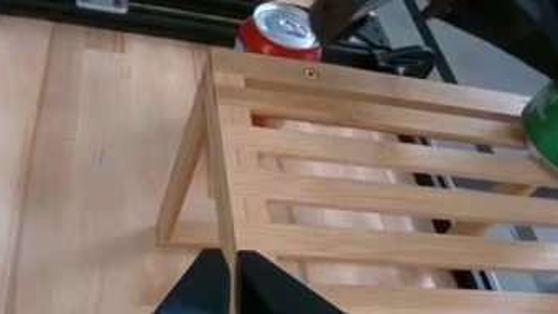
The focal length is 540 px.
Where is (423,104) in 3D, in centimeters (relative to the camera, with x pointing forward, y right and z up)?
(31.4, 7.8, 2.9)

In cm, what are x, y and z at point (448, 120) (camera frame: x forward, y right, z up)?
(30.9, 9.0, 1.9)

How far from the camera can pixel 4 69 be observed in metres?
0.445

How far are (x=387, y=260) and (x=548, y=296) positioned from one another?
0.074 metres

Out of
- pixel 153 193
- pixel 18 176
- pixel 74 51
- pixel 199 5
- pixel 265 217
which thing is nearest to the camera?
pixel 265 217

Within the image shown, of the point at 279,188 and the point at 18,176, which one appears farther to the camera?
the point at 18,176

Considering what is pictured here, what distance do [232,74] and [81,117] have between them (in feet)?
0.724

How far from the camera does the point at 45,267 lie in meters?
0.342

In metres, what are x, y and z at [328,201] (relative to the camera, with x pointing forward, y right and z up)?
(0.237, 0.020, -0.019)

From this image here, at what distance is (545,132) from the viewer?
29.9 centimetres

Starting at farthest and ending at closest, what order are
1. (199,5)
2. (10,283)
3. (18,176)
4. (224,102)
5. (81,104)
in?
(199,5) → (81,104) → (18,176) → (10,283) → (224,102)

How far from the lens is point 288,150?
9.85 inches

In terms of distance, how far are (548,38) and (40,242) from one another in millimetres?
321

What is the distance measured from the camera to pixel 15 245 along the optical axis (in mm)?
344

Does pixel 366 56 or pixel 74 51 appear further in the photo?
pixel 366 56

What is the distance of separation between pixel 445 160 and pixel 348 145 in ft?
0.171

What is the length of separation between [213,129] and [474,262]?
0.423 ft

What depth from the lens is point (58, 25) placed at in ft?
1.667

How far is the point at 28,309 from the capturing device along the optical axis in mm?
319

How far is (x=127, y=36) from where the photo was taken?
1.749 feet

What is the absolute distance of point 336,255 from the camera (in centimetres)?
21.9

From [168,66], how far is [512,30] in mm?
332

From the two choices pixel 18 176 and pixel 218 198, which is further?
pixel 18 176
